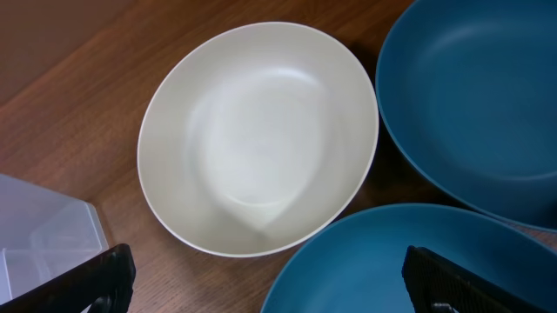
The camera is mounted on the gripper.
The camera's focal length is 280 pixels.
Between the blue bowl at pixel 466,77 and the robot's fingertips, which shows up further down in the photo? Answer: The robot's fingertips are further down in the photo.
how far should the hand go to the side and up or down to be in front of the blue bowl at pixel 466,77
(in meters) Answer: About 0.164 metres right and 0.032 metres up.
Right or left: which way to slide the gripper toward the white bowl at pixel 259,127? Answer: Left!
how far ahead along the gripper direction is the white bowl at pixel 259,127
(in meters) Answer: Around 0.192 metres forward.
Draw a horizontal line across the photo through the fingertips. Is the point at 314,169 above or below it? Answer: In the photo, the point at 314,169 is above the fingertips.
